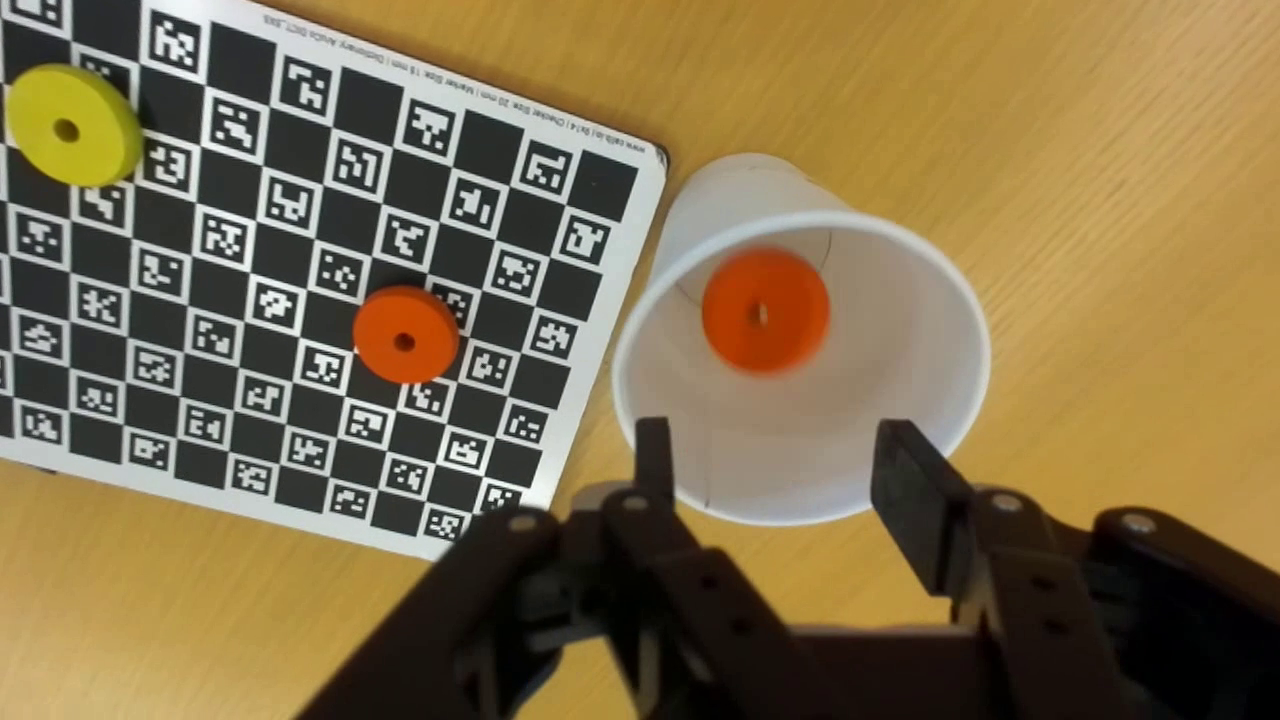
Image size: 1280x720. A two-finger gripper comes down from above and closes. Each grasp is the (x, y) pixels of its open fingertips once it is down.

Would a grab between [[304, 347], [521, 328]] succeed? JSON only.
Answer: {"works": true}

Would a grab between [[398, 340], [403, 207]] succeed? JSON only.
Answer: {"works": false, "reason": "finger_hits_object"}

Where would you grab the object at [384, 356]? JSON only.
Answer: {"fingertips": [[337, 284], [480, 371]]}

